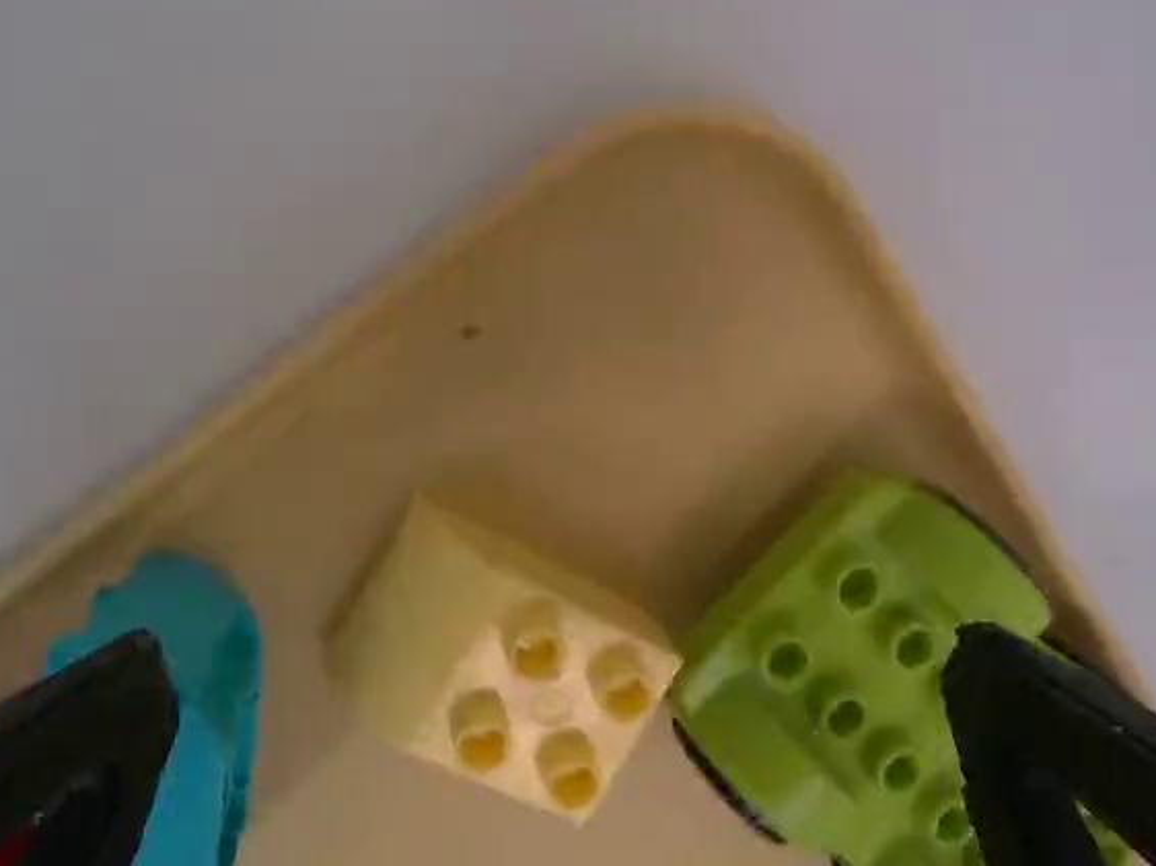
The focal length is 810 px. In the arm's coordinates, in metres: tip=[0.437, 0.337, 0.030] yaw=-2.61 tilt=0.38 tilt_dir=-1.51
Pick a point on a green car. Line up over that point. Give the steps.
Green car: pixel (850, 651)
Going straight down, the gripper lands at: (526, 579)
Offset right in the image ≈ 0.055 m
Offset up in the image ≈ -0.016 m
Image right, in the arm's axes = (cos(yaw), sin(yaw)) = (cos(-2.61), sin(-2.61)) = (-0.862, -0.507)
Image up, in the arm's axes = (-sin(yaw), cos(yaw)) = (0.507, -0.862)
Move = offset right · image right + offset up · image up = 0.055 · (-0.862, -0.507) + (-0.016) · (0.507, -0.862) = (-0.056, -0.014) m
Goal = tip + move = (0.437, 0.337) + (-0.056, -0.014) = (0.381, 0.323) m
Length of the move = √((-0.056)² + (-0.014)²) = 0.058 m
Lined up before moving (within 0.02 m)? 0.058 ≥ 0.02, so no
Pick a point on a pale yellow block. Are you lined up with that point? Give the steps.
Pale yellow block: pixel (502, 661)
Going straight down, the gripper lands at: (526, 579)
Offset right in the image ≈ -0.004 m
Offset up in the image ≈ -0.013 m
Image right, in the arm's axes = (cos(yaw), sin(yaw)) = (cos(-2.61), sin(-2.61)) = (-0.862, -0.507)
Image up, in the arm's axes = (-sin(yaw), cos(yaw)) = (0.507, -0.862)
Move = offset right · image right + offset up · image up = -0.004 · (-0.862, -0.507) + (-0.013) · (0.507, -0.862) = (-0.003, 0.013) m
Goal = tip + move = (0.437, 0.337) + (-0.003, 0.013) = (0.434, 0.350) m
Length of the move = √((-0.003)² + 0.013²) = 0.013 m
Lined up (within 0.02 m)? 0.013 < 0.02, so yes
